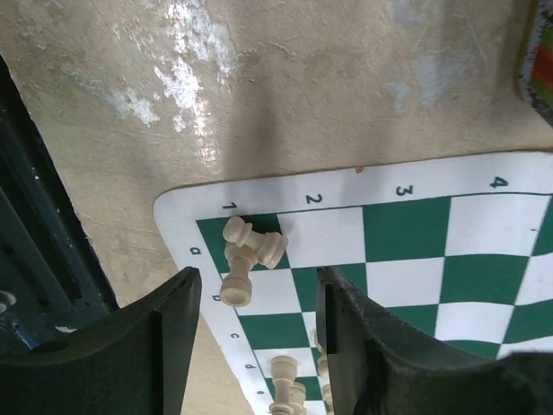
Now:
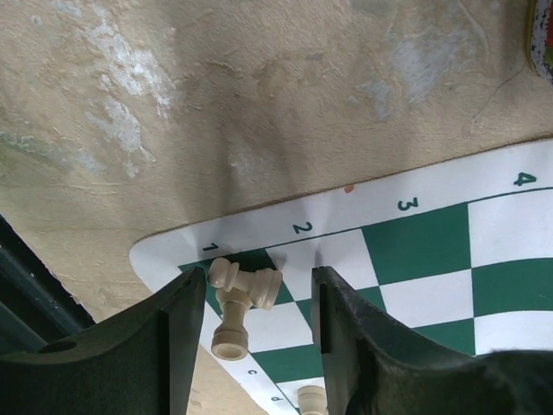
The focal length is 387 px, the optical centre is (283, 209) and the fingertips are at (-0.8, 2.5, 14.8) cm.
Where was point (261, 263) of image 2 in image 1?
[271, 227]
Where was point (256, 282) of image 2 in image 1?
[265, 242]
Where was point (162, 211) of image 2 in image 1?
[195, 166]
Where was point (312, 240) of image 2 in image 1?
[319, 211]
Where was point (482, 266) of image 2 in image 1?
[453, 256]
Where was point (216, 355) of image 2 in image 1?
[223, 300]
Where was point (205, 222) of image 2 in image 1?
[230, 182]
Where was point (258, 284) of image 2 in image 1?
[267, 244]
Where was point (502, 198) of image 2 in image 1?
[479, 197]
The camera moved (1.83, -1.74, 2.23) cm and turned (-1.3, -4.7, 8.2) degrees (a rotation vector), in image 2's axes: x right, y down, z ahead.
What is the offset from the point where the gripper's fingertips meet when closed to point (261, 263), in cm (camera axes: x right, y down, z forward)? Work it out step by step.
In image 1: (271, 227)
Lens distortion: small
Without the rotation = (271, 227) rotated by (1.3, 4.7, -8.2) degrees = (305, 218)
Disparity in y = 218 - 263 = -45 px
Pixels from centre = 218 - 209 = 9 px
Depth = (focal length * move down - pixels from centre * move ahead) / disparity = (387 * (-1.74) - 9 * 2.23) / (-45) = (-673.38 - 20.07) / (-45) = -693.45 / (-45) = 15.4 cm
Right of the camera = (x - centre x) * depth / focal length = (261 - 283) * 15.4 / 387 = -0.9 cm
Down from the camera = (y - centre y) * depth / focal length = (263 - 209) * 15.4 / 387 = 2.1 cm
Offset = (right, down, depth) - fingertips = (-0.9, 2.1, 15.4) - (-0.8, 2.5, 14.8) = (-0.1, -0.4, 0.6) cm
Between the fingers? maybe
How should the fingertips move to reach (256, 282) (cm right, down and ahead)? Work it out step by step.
In image 1: (265, 242)
Lens distortion: small
Without the rotation = (265, 242) rotated by (1.3, 4.7, -8.2) degrees = (301, 233)
Disparity in y = 233 - 282 = -49 px
Pixels from centre = 233 - 209 = 24 px
Depth = (focal length * move down - pixels from centre * move ahead) / disparity = (387 * (-1.74) - 24 * 2.23) / (-49) = (-673.38 - 53.52) / (-49) = -726.9 / (-49) = 14.8 cm
Right of the camera = (x - centre x) * depth / focal length = (256 - 283) * 14.8 / 387 = -1.0 cm
Down from the camera = (y - centre y) * depth / focal length = (282 - 209) * 14.8 / 387 = 2.8 cm
Offset = (right, down, depth) - fingertips = (-1.0, 2.8, 14.8) - (-0.8, 2.5, 14.8) = (-0.2, 0.3, 0.0) cm
Between the fingers? yes
